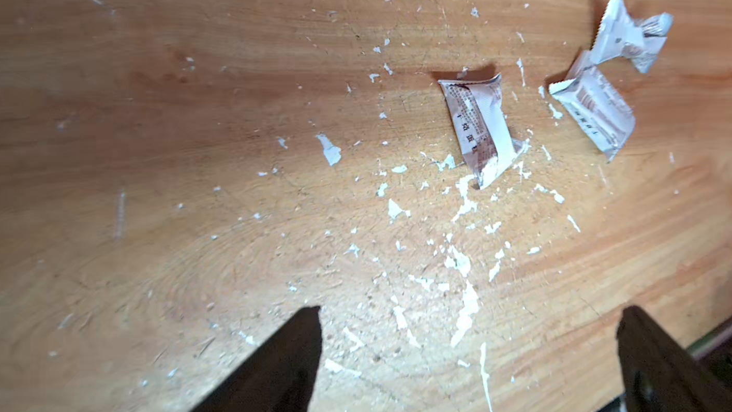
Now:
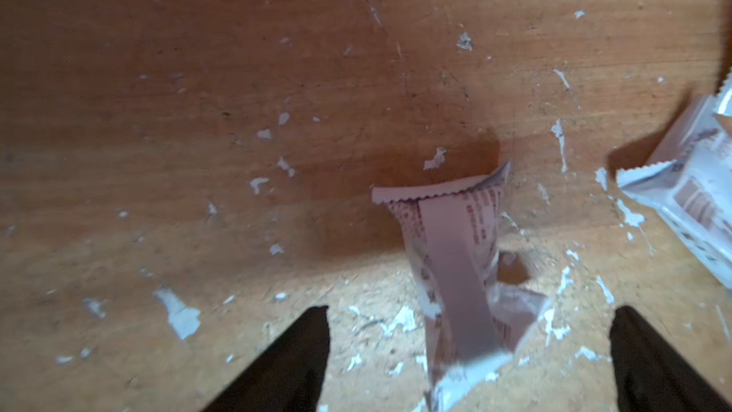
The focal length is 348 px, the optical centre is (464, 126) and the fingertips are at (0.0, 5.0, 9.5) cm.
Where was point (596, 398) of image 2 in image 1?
[546, 214]
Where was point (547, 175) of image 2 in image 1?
[516, 87]
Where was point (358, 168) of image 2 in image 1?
[425, 74]
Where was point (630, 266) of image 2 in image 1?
[557, 140]
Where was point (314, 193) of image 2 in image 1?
[402, 85]
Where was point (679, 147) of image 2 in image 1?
[576, 74]
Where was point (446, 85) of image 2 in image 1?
[466, 34]
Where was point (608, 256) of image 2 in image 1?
[547, 134]
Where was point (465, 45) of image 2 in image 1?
[475, 14]
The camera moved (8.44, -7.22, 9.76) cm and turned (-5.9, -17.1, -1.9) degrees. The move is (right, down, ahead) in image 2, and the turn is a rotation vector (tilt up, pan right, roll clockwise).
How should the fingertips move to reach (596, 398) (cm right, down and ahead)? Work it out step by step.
In image 1: (546, 214)
Lens distortion: small
Without the rotation = (546, 214) rotated by (5.9, 17.1, 1.9) degrees = (662, 190)
Disparity in y = 190 − 398 = -208 px
Pixels from centre = 190 − 126 = 64 px
Depth = (focal length × move down − pixels from centre × move ahead) ÷ disparity = (348 × (-7.22) − 64 × 9.76) ÷ (-208) = (-2512.56 − 624.64) ÷ (-208) = -3137.2 ÷ (-208) = 15.1 cm
Right of the camera ≈ 5.7 cm
Down from the camera ≈ 11.1 cm
Offset = (right, down, depth) − fingertips = (5.7, 11.1, 15.1) − (0.0, 5.0, 9.5) = (5.7, 6.1, 5.6) cm
Would the fingertips close on that exact spot? no
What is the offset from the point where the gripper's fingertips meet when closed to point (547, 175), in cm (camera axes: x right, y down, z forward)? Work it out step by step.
In image 1: (516, 87)
Lens distortion: small
Without the rotation = (516, 87) rotated by (5.9, 17.1, 1.9) degrees = (635, 48)
Disparity in y = 48 − 175 = -127 px
Pixels from centre = 48 − 126 = -78 px
Depth = (focal length × move down − pixels from centre × move ahead) ÷ disparity = (348 × (-7.22) − (-78) × 9.76) ÷ (-127) = (-2512.56 − (-761.28)) ÷ (-127) = -1751.28 ÷ (-127) = 13.8 cm
Right of the camera = (x − centre x) × depth ÷ focal length = (547 − 464) × 13.8 ÷ 348 = 3.3 cm
Down from the camera = (y − centre y) × depth ÷ focal length = (175 − 126) × 13.8 ÷ 348 = 1.9 cm
Offset = (right, down, depth) − fingertips = (3.3, 1.9, 13.8) − (0.0, 5.0, 9.5) = (3.3, -3.1, 4.3) cm
Would the fingertips close on that exact spot? no
